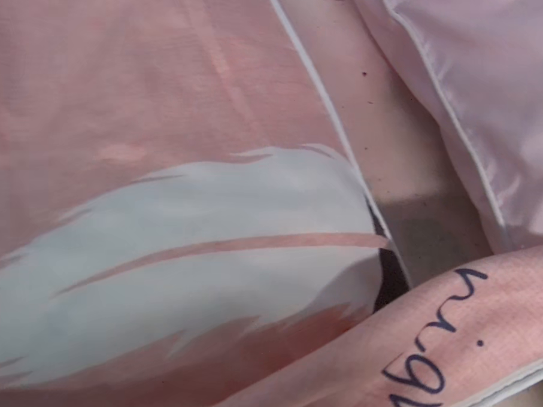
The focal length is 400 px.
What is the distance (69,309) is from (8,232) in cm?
3.4

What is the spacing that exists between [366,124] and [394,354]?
6.08 inches

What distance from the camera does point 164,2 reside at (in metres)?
0.20

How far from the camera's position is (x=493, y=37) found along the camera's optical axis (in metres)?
0.18

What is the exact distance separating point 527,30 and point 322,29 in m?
0.14

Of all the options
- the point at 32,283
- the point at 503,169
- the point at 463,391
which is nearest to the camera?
the point at 463,391

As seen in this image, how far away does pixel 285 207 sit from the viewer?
0.550ft

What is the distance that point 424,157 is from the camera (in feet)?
0.82

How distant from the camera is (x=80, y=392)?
148 mm

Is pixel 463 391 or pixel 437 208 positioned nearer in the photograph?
pixel 463 391

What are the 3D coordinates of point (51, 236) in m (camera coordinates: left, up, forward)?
(0.076, -0.012, 0.161)

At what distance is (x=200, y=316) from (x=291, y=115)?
90 mm

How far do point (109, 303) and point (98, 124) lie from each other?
66mm

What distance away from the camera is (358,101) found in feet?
0.86

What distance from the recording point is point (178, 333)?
153mm

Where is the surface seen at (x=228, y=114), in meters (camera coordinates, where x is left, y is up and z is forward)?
(0.016, 0.034, 0.182)

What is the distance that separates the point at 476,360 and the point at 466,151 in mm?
105

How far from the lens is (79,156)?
0.561ft

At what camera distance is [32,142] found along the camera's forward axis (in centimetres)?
17.3

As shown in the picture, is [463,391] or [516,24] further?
[516,24]

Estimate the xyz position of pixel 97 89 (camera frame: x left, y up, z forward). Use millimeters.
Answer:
(66, 41, 181)

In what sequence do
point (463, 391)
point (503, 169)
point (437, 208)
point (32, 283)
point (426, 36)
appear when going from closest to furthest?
point (463, 391) → point (32, 283) → point (503, 169) → point (426, 36) → point (437, 208)

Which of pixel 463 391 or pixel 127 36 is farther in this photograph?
pixel 127 36
